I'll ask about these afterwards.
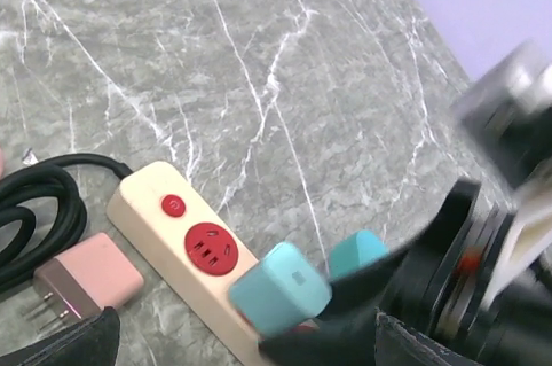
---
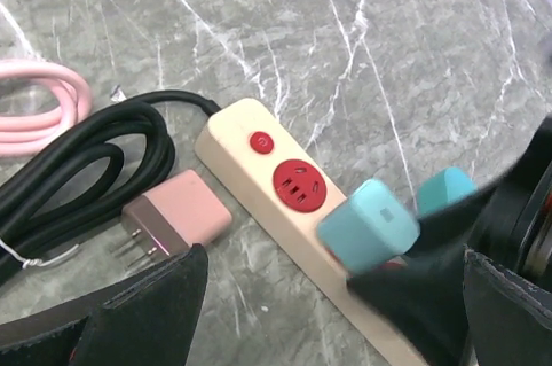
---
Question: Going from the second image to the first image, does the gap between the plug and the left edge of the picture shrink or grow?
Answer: shrink

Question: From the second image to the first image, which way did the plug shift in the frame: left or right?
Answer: left

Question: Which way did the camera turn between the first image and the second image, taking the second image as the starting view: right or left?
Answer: right

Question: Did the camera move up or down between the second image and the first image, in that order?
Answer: up

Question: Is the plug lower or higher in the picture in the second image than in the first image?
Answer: higher

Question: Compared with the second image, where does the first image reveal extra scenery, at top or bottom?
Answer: top

